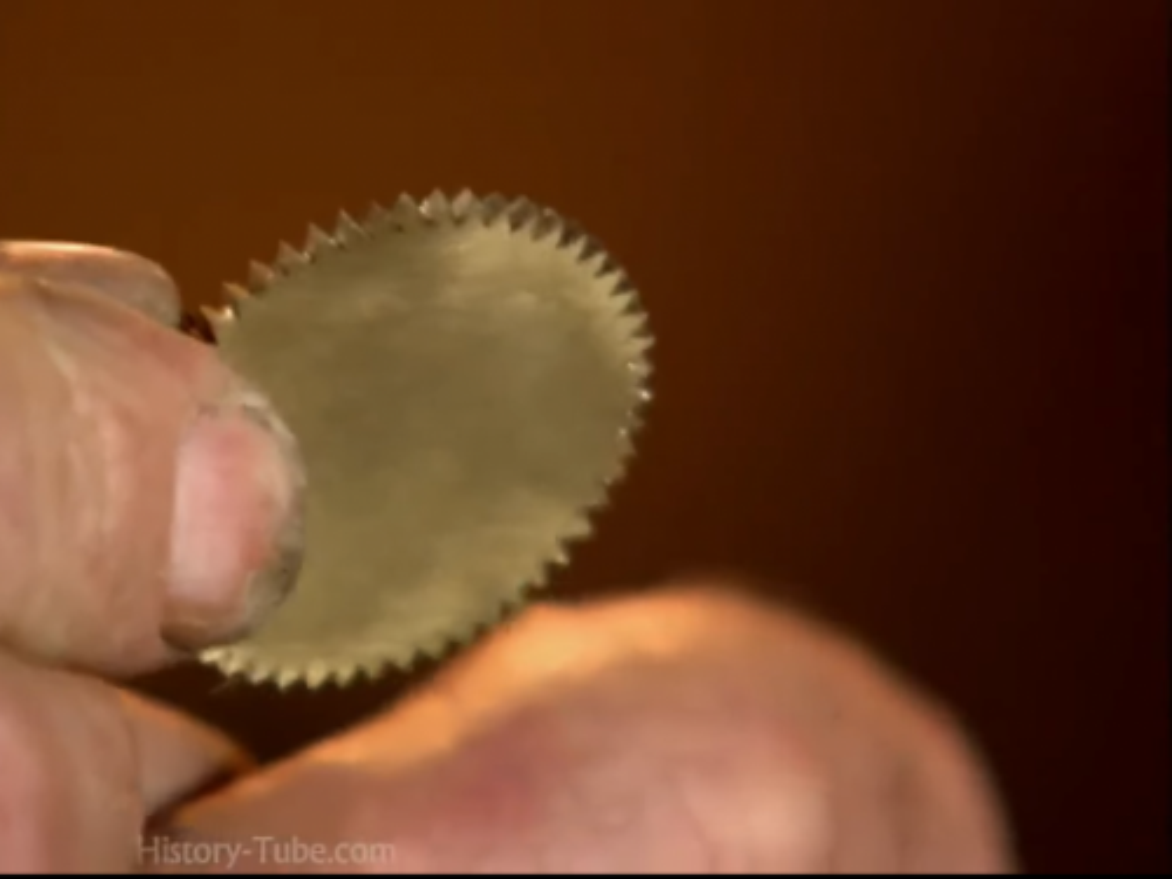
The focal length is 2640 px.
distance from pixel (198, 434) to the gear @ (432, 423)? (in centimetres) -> 1.4
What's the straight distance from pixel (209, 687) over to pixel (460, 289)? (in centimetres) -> 2.2
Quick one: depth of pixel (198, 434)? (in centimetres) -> 11.5
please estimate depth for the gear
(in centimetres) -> 12.4
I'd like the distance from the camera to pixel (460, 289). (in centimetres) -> 12.4
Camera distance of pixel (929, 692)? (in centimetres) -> 10.4
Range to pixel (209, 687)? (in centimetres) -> 12.6
